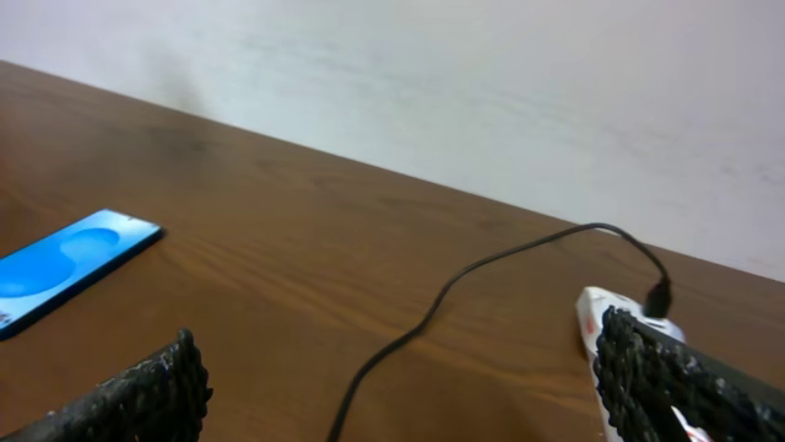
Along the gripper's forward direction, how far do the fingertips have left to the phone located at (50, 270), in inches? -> 8.0
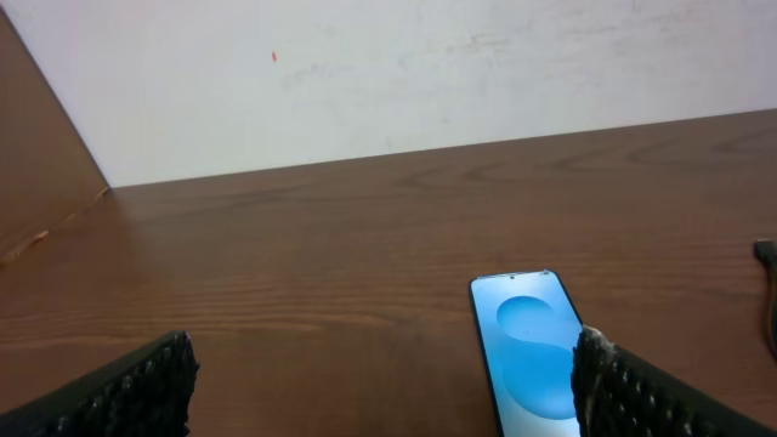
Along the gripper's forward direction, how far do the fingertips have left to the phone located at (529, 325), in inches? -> 6.0
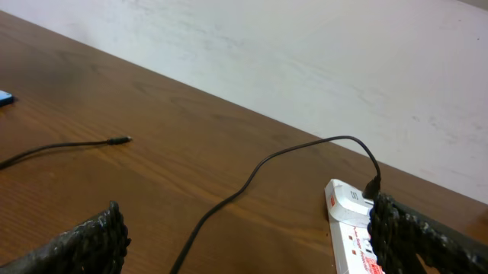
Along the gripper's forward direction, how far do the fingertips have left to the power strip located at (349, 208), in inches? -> 7.2
